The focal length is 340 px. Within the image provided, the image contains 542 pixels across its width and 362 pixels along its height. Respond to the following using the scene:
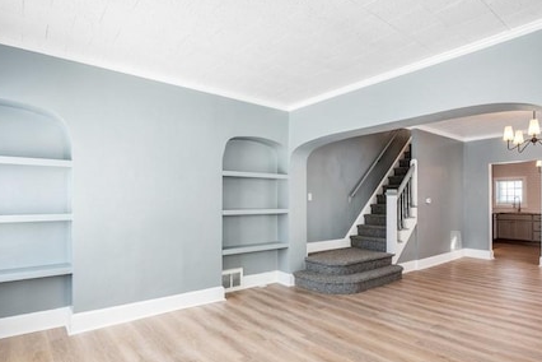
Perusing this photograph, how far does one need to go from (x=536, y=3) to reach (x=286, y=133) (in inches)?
142

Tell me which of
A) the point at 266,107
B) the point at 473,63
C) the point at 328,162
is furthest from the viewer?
the point at 328,162

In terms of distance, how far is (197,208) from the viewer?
464 cm

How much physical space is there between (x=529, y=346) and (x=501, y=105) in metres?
2.28

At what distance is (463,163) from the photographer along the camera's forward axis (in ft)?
25.9

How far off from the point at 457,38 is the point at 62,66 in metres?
3.95

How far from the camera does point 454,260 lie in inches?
285

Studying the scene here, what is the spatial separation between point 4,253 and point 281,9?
366 centimetres

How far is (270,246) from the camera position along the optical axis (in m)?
5.36

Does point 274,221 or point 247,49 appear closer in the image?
point 247,49

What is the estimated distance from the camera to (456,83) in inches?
128

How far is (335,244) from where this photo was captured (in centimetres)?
661

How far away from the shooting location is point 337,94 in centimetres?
466

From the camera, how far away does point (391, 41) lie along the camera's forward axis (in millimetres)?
3218

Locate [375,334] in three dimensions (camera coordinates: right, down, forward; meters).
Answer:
(1.11, 1.62, 3.31)

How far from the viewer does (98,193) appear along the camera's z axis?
397 centimetres

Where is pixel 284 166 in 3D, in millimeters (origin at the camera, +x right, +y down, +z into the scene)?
(253, -219, 5645)

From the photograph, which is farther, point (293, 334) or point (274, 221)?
point (274, 221)

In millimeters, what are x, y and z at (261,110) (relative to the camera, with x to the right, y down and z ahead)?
(-109, -1048, 5317)

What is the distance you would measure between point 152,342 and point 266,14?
3.20 metres

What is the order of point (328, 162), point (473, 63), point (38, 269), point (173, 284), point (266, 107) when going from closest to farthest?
point (473, 63), point (38, 269), point (173, 284), point (266, 107), point (328, 162)

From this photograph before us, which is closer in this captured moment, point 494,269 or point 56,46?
point 56,46

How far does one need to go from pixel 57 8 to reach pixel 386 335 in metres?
4.13
